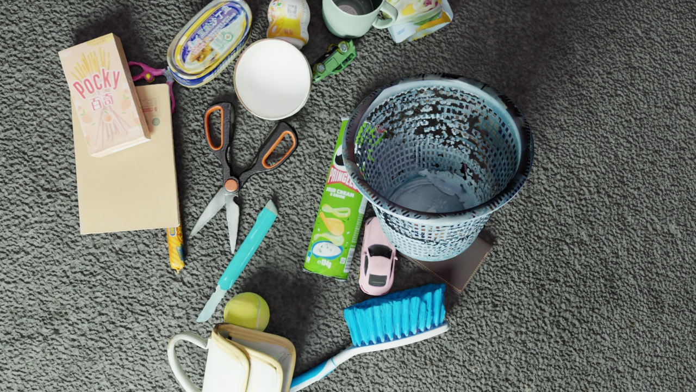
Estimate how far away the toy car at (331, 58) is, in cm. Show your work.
Edges: (311, 68), (355, 50)
True span across the view ≈ 7.2 cm
Apparent span = sqrt((355 - 311)^2 + (68 - 50)^2) = 48 px
Focal length ≈ 500 px
Depth = focal length * true span / apparent span = 500 * 7.2 / 48 = 75.0 cm
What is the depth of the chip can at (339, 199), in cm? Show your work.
Edges: (346, 117), (306, 271)
True span across the view ≈ 23.6 cm
Apparent span = sqrt((346 - 306)^2 + (271 - 117)^2) = 159 px
Depth = focal length * true span / apparent span = 500 * 23.6 / 159 = 74.2 cm
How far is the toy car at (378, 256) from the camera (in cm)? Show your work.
Edges: (376, 217), (369, 294)
True span across the view ≈ 12.0 cm
Apparent span = sqrt((376 - 369)^2 + (294 - 217)^2) = 77 px
Depth = focal length * true span / apparent span = 500 * 12.0 / 77 = 77.9 cm
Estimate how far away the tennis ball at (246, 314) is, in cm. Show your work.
Edges: (225, 304), (269, 315)
True span across the view ≈ 6.6 cm
Apparent span = sqrt((269 - 225)^2 + (315 - 304)^2) = 45 px
Depth = focal length * true span / apparent span = 500 * 6.6 / 45 = 73.3 cm
